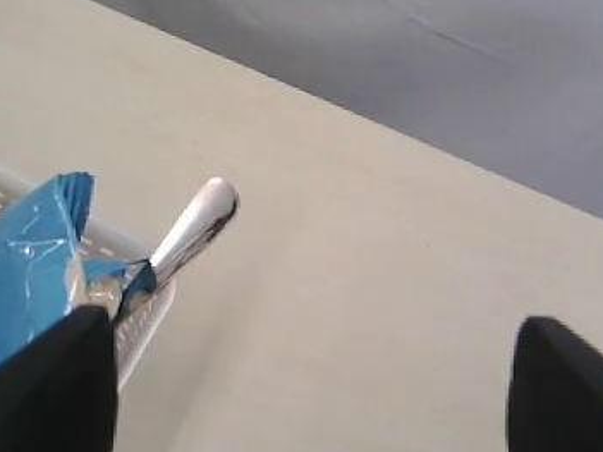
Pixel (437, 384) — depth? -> 0.441 metres
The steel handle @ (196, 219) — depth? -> 0.317 metres
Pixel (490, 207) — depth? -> 0.519 metres
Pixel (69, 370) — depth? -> 0.099 metres
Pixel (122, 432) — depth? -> 0.380 metres
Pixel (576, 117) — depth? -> 0.823 metres
